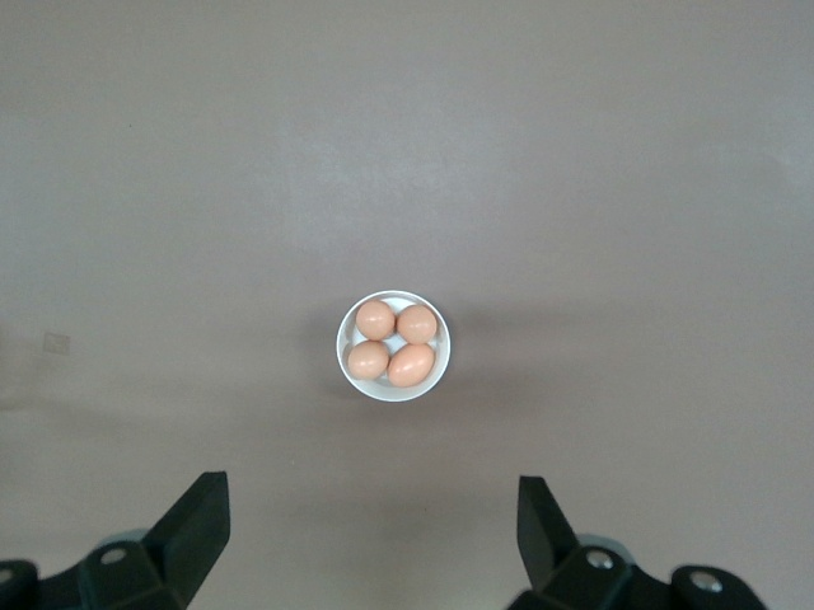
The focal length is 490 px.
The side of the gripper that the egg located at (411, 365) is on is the right.
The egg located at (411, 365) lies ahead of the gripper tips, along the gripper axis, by 34.8 cm.
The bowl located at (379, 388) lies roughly 36.7 cm from the fingertips.
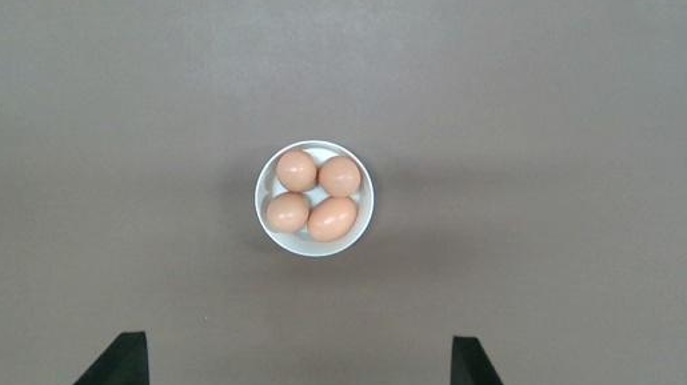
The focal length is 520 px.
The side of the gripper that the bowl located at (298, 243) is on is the left.
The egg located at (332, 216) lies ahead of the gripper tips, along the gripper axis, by 35.3 cm.
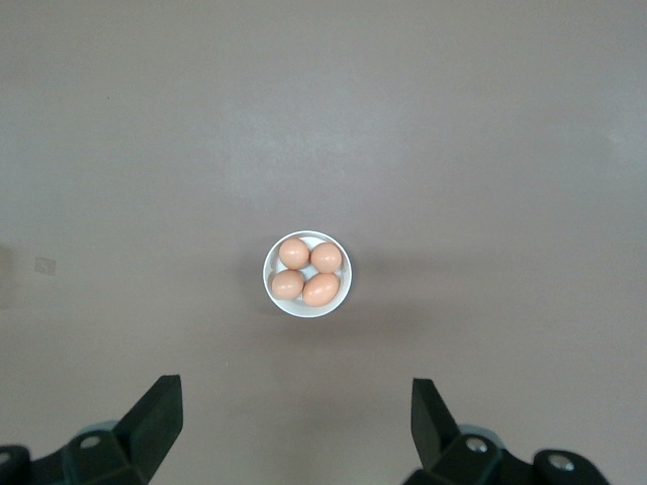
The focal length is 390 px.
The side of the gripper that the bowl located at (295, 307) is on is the left.
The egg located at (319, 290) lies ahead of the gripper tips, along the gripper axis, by 36.0 cm.
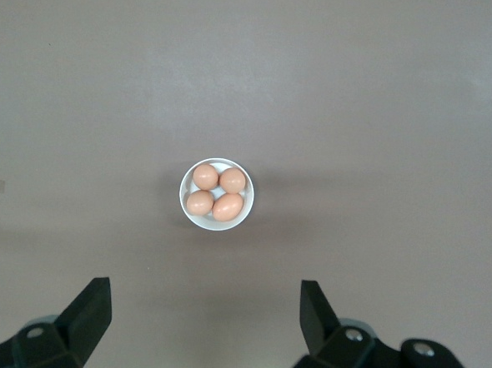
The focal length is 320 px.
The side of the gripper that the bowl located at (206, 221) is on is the left.
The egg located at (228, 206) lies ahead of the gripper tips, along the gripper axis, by 35.1 cm.
